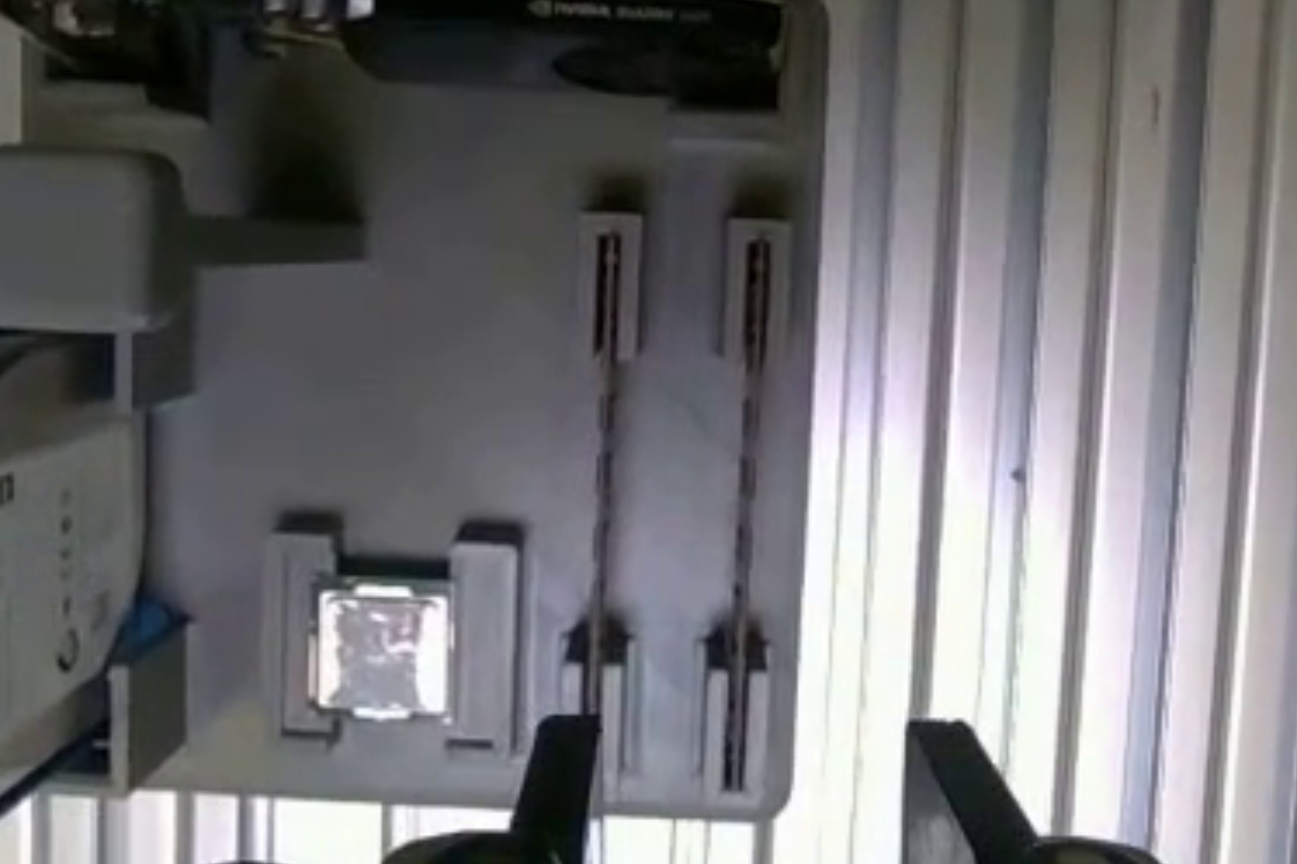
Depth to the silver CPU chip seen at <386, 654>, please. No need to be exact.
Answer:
About 35 cm.
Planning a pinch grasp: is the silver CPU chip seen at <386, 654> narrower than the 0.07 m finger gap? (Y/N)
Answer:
Y.
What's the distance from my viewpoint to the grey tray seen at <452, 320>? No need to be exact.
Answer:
About 35 cm.
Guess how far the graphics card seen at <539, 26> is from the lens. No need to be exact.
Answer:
About 27 cm.
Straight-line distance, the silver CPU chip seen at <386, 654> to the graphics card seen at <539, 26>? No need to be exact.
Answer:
About 17 cm.
